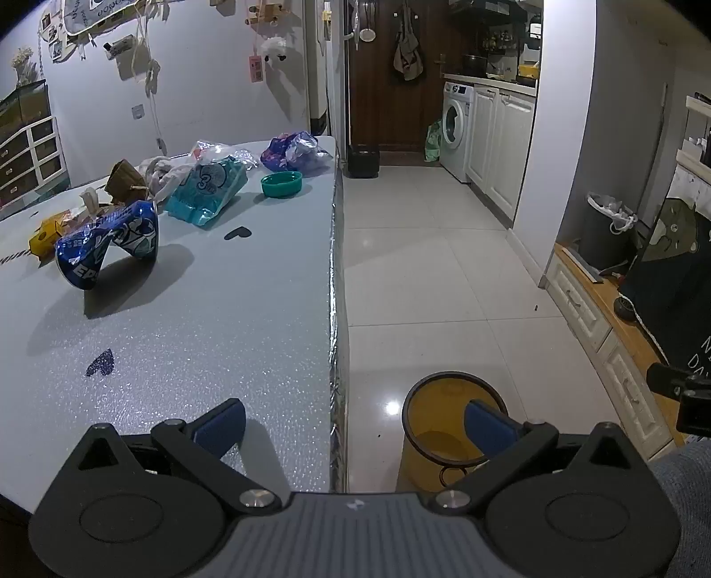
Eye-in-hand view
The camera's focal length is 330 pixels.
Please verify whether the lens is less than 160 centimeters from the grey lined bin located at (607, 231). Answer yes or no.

Yes

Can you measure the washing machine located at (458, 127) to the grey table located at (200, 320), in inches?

107.2 inches

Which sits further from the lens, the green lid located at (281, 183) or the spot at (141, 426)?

The green lid located at (281, 183)

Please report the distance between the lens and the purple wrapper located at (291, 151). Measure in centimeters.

39.5 centimeters

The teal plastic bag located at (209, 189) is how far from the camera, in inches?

12.4 inches

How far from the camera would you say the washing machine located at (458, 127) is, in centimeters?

222.3 centimeters

